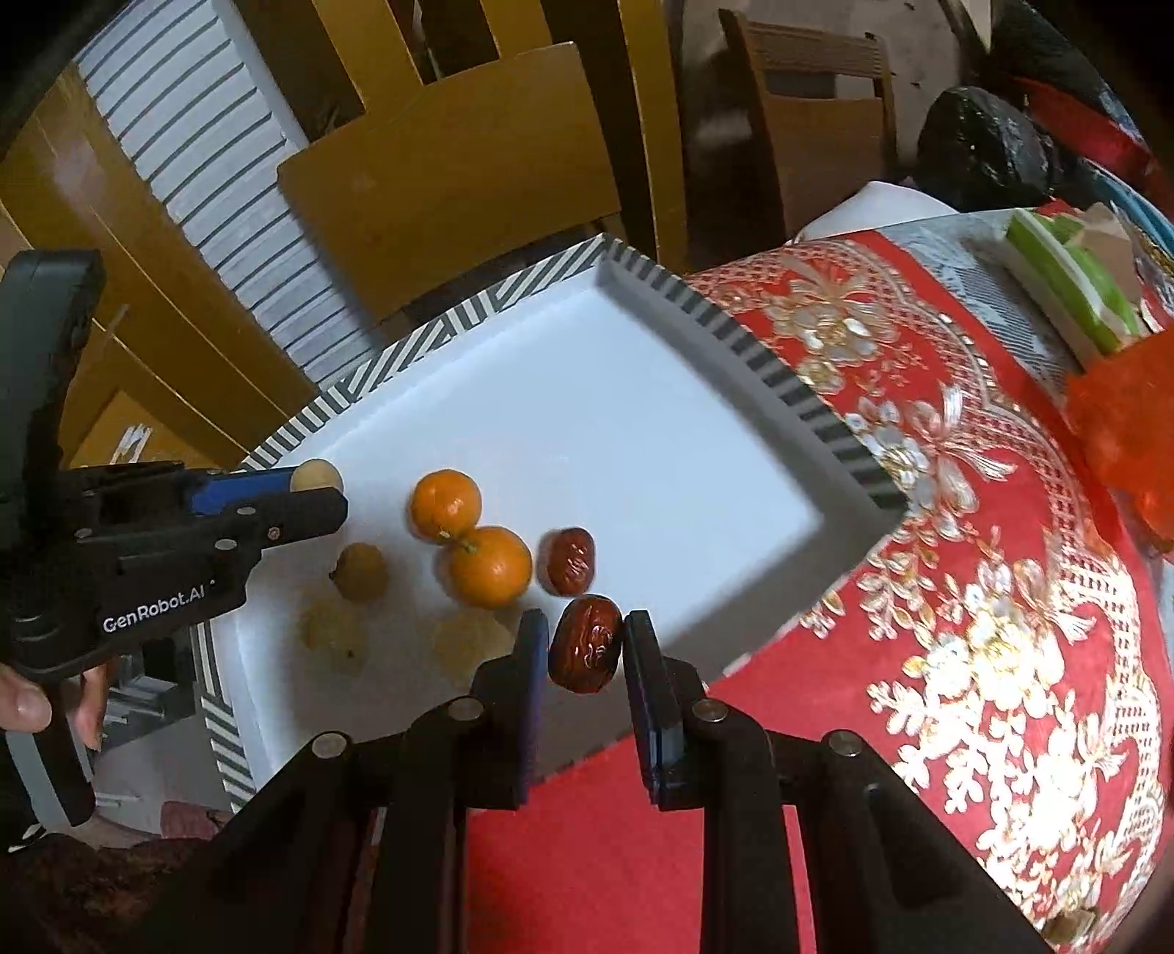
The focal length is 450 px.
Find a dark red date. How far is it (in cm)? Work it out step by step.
Position in the image: (585, 650)
Opposite edges: (575, 691), (599, 596)
Size in the image = sqrt((599 - 575)^2 + (691 - 596)^2) = 98 px
Actual size ≈ 2.7 cm
Distance = focal length * actual size / size in the image = 450 * 2.7 / 98 = 12.4 cm
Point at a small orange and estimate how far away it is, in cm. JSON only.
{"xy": [446, 501], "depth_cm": 18.7}
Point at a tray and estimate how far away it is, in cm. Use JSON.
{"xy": [601, 398], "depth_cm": 22.6}
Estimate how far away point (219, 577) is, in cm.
9.3
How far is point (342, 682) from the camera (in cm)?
18.7
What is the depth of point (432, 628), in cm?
19.1
